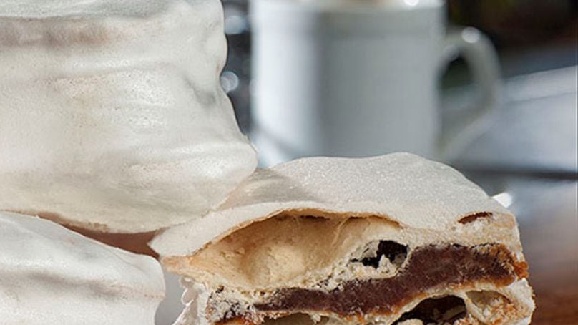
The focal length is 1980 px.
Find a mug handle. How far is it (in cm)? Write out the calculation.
Location: (481, 80)
Edge pixels: (452, 155), (478, 30)
Span in pixels = √((478 - 452)² + (155 - 30)²) = 128 px
Actual span ≈ 5.5 cm
Depth = focal length × actual span / span in pixels = 1980 × 5.5 / 128 = 85.1 cm
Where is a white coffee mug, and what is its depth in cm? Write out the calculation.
Location: (360, 69)
Edge pixels: (252, 56), (499, 82)
Span in pixels = √((499 - 252)² + (82 - 56)²) = 248 px
Actual span ≈ 10.4 cm
Depth = focal length × actual span / span in pixels = 1980 × 10.4 / 248 = 83.0 cm
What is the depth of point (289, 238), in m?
0.541
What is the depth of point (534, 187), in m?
0.813
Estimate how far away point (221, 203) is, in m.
0.523
